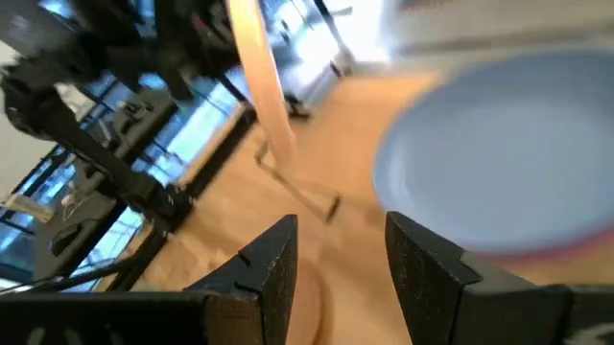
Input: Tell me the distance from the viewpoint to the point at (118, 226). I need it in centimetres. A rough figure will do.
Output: 103 centimetres
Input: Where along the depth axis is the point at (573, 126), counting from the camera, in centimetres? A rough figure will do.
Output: 23 centimetres
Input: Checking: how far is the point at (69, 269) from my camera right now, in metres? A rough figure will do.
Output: 0.99 metres
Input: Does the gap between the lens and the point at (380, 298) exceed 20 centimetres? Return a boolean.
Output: True
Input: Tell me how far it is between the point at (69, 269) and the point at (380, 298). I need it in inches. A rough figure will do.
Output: 42 inches
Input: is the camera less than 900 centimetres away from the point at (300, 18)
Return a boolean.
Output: True
